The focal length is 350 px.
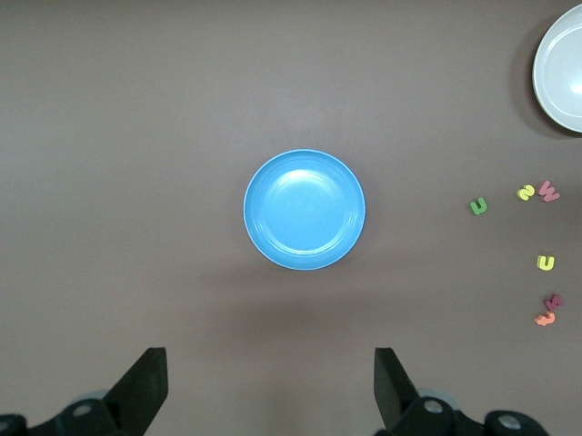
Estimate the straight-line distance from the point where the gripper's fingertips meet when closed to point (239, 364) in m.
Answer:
0.515

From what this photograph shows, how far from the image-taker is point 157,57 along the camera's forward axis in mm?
572

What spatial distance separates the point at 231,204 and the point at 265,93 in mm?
193

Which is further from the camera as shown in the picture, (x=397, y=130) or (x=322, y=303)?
(x=322, y=303)

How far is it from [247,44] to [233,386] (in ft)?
1.947

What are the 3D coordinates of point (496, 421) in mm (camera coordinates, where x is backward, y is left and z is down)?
(-96, -56, 55)

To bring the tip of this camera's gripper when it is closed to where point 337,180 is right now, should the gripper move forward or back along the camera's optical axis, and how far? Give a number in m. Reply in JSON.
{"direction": "forward", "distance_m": 0.417}

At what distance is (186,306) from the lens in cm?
62.2

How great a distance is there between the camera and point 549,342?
61.7 cm

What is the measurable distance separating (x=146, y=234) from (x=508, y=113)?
639 mm

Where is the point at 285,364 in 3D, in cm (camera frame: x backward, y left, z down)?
(-63.1, 1.6, 25.7)

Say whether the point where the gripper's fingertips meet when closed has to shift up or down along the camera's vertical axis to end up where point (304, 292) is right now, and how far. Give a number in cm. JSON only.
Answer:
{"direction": "down", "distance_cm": 6.1}

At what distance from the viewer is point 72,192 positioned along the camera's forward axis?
0.602m

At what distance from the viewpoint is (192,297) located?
24.41 inches

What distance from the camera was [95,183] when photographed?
1.967ft

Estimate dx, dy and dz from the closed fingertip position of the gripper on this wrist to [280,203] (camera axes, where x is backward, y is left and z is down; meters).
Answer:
(-0.426, 0.012, -0.094)

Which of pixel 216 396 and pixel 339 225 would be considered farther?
pixel 216 396

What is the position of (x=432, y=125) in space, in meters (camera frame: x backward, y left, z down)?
(-0.577, -0.228, -0.158)

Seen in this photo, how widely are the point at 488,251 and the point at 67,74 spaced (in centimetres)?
76.8

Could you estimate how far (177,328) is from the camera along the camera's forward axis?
2.059ft

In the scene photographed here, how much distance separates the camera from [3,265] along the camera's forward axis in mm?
621

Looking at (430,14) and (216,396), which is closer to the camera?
(430,14)

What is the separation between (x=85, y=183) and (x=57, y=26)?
256 millimetres

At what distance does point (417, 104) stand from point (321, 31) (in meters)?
0.195

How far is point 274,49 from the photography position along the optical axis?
0.567m
